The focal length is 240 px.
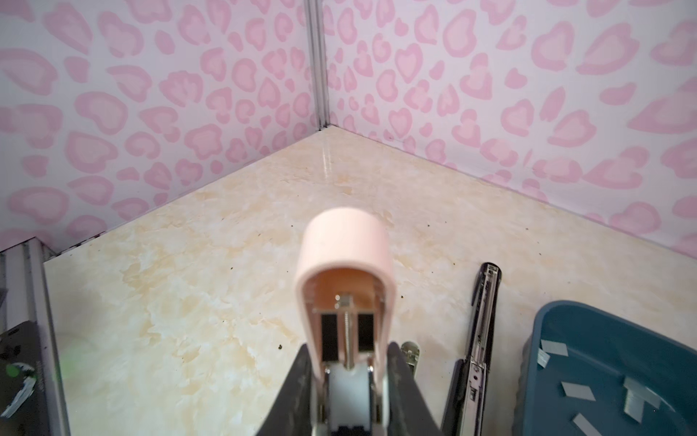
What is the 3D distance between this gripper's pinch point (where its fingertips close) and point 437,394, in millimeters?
236

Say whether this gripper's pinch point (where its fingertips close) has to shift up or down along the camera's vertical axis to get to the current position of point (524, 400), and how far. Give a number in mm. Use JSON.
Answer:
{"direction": "down", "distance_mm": 96}

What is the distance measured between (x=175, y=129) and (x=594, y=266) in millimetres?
836

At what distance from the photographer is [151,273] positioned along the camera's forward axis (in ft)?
1.294

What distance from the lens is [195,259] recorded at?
0.413m

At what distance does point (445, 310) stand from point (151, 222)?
21.80 inches

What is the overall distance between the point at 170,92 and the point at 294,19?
0.366 m

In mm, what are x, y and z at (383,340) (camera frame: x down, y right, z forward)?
(33, 11, 71)

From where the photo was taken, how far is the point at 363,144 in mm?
691

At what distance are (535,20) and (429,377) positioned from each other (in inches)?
21.26

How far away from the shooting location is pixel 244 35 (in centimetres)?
58.5

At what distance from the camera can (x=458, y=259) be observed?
0.394 m

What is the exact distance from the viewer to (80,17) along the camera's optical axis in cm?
40.4

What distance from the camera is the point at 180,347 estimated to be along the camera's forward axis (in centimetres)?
31.0

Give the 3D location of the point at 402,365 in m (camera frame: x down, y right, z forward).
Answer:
(0.041, 0.017, 0.072)

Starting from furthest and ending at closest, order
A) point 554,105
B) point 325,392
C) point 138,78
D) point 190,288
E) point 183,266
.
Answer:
point 138,78
point 554,105
point 183,266
point 190,288
point 325,392

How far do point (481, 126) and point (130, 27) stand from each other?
711mm

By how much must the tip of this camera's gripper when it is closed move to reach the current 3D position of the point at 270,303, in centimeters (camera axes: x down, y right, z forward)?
(6.4, -10.8, 25.5)

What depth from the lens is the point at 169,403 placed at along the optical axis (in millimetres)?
268

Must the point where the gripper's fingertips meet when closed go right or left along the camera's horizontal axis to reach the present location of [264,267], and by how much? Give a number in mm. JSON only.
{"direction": "left", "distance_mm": 132}

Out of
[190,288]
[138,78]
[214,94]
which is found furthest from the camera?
[214,94]

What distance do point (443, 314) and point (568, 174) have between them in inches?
14.98

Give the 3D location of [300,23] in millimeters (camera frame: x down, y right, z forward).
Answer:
(-501, -126, 670)

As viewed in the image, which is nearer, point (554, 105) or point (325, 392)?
point (325, 392)

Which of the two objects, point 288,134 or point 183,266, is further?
point 288,134

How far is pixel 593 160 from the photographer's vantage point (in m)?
0.433

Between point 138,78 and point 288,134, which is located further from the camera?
point 288,134
